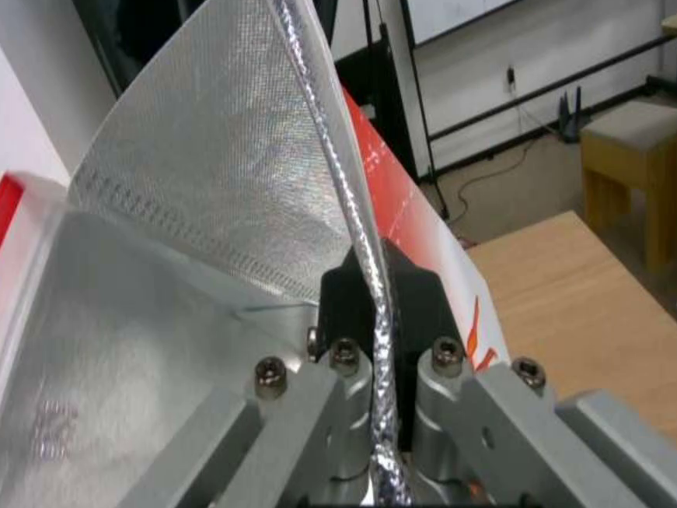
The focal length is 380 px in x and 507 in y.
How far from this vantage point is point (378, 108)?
2.491 metres

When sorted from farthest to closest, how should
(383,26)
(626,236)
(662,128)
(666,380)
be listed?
(383,26)
(626,236)
(662,128)
(666,380)

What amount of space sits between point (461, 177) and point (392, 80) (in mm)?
715

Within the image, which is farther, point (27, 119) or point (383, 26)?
point (383, 26)

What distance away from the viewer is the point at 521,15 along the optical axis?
7.839 feet

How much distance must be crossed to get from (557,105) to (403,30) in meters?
1.162

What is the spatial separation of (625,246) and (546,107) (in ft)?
3.985

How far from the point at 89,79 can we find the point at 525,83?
259.8 centimetres

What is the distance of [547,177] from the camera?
88.83 inches

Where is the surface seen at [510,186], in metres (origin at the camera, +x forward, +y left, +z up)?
(2.338, -1.080, 0.318)

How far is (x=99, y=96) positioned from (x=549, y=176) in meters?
2.322

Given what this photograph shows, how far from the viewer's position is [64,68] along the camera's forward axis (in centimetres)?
71.8

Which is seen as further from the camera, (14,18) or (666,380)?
(14,18)

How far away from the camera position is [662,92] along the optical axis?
7.739 ft

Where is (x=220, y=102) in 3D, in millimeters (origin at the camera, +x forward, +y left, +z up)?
(146, 46, 44)

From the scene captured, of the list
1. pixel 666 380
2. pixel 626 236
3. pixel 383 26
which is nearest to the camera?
pixel 666 380

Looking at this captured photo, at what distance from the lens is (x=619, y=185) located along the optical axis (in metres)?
1.702

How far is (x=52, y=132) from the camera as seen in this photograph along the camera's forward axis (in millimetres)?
674

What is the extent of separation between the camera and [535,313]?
52.0cm

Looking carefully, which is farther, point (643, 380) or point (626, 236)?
point (626, 236)

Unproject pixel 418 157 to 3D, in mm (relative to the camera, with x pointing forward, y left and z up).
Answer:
(2671, -574, 515)

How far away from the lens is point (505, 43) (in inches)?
96.58

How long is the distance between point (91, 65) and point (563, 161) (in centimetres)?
246.9
